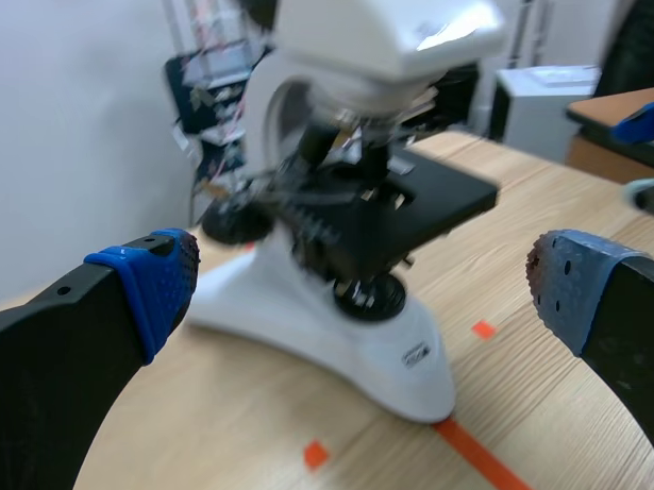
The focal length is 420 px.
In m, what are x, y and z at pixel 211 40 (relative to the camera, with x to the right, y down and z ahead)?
(-0.357, -0.630, 1.293)

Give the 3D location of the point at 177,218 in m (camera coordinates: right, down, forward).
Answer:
(-0.562, -0.100, 1.571)

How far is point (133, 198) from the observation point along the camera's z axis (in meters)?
1.414

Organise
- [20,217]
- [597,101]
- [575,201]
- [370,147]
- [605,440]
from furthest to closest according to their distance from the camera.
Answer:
[20,217] → [597,101] → [575,201] → [605,440] → [370,147]

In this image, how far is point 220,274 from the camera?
0.448m

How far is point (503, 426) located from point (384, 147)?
25.2 cm

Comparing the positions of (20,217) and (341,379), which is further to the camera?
(20,217)

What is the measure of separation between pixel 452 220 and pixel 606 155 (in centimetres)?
82.8

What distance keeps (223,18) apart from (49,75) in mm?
512

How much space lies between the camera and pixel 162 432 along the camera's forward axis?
1.178ft

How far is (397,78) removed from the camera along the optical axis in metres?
0.209

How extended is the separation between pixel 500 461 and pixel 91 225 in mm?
1358

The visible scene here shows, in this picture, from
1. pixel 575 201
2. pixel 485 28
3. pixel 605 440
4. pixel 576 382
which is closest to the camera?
pixel 485 28

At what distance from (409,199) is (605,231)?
42.9 centimetres

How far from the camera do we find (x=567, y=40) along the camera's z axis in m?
2.397

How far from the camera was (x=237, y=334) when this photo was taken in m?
0.449

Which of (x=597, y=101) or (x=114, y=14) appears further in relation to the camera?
(x=114, y=14)

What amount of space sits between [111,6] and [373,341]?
131.4 cm

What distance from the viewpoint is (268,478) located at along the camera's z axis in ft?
1.054

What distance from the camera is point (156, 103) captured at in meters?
1.386

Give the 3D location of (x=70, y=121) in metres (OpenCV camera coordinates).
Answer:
(-0.736, -0.355, 1.201)

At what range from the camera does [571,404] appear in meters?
0.358

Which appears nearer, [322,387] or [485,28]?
[485,28]
